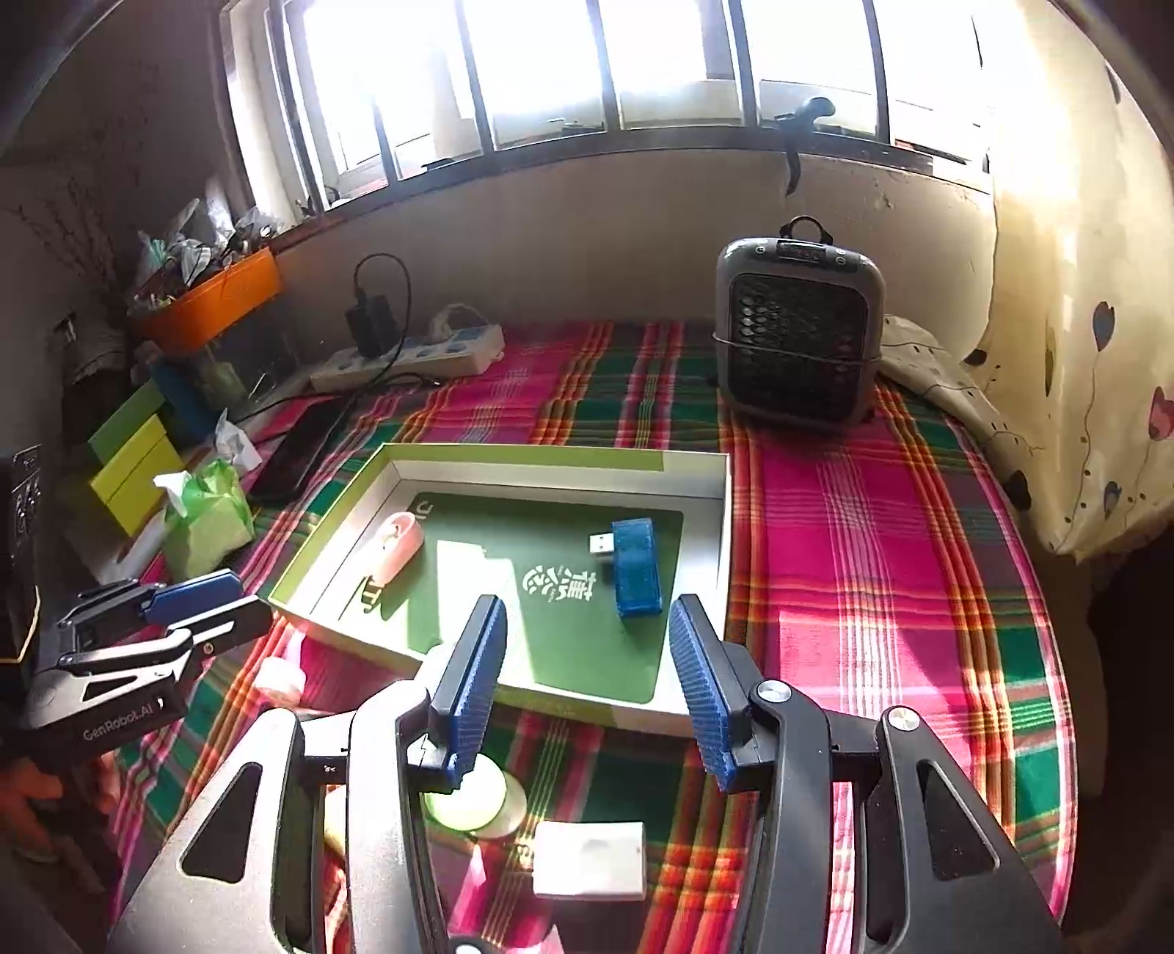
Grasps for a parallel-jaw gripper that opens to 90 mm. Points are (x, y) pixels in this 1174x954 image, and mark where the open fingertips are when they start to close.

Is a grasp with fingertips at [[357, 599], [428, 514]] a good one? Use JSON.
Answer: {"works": true}

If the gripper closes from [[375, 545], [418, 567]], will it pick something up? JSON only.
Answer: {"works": true}

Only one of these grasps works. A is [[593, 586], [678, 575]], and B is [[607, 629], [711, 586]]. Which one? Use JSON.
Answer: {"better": "A", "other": "slips"}

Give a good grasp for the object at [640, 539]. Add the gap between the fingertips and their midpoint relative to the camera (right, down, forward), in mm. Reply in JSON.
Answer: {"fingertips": [[586, 580], [677, 571]], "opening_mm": 47, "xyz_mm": [25, 43, 231]}

